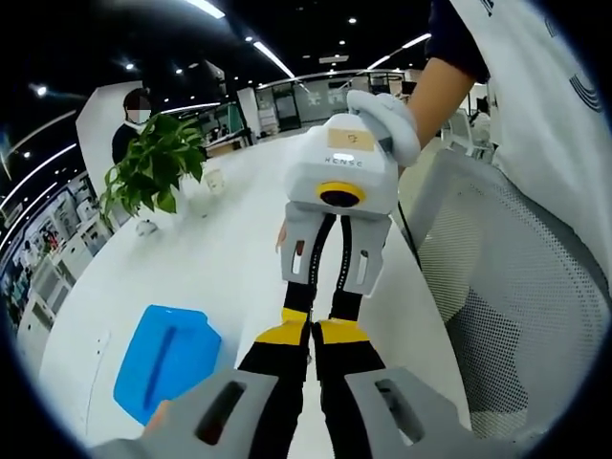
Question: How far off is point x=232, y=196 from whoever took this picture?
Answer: 62.2 centimetres.

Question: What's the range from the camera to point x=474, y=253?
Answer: 19.7 centimetres.

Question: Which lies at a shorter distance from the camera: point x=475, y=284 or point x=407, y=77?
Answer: Point x=475, y=284.

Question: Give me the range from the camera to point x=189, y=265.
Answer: 36.1 centimetres.

